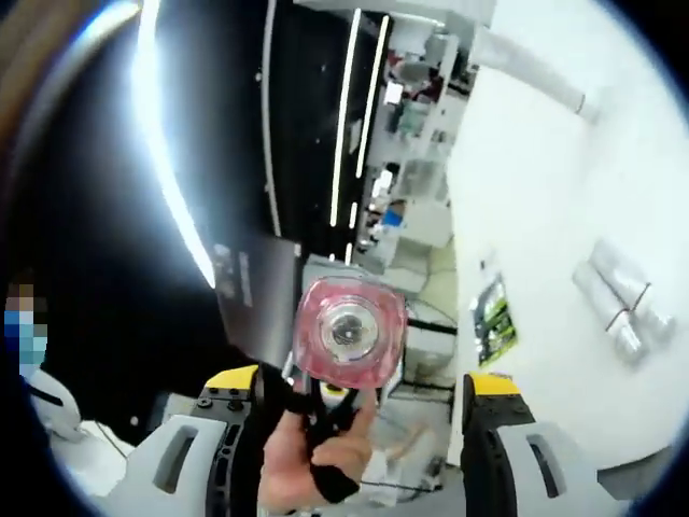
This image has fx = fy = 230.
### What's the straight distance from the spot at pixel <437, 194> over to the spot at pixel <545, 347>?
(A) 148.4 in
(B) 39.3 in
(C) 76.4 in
(C) 76.4 in

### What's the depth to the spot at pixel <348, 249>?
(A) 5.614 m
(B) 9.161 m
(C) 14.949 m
(A) 5.614 m

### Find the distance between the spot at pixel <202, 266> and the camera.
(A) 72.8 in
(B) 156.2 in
(A) 72.8 in

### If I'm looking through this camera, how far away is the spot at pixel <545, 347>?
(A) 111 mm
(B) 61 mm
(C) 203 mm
(C) 203 mm

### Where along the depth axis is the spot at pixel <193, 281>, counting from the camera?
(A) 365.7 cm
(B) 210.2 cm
(B) 210.2 cm

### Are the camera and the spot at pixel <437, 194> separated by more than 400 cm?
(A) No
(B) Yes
(A) No

